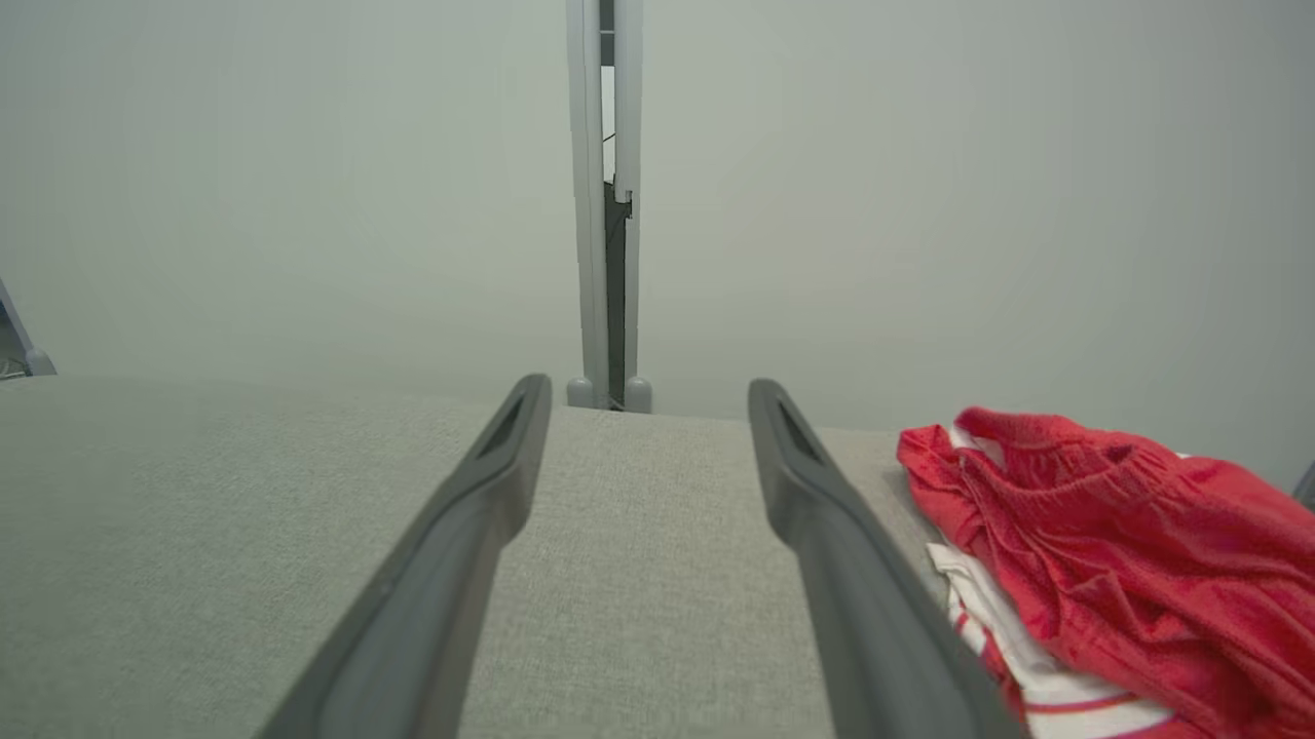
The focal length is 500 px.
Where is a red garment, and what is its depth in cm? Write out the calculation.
Pixel: (1143, 547)
Edge pixels: (1069, 664), (1173, 452)
Size in the image = √((1173 − 1069)² + (664 − 452)²) = 236 px
Actual size ≈ 9.4 cm
Depth = focal length × actual size ÷ size in the image = 500 × 9.4 ÷ 236 = 19.9 cm
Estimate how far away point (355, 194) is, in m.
0.653
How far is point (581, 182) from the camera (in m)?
0.618
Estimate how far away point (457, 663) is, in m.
0.062
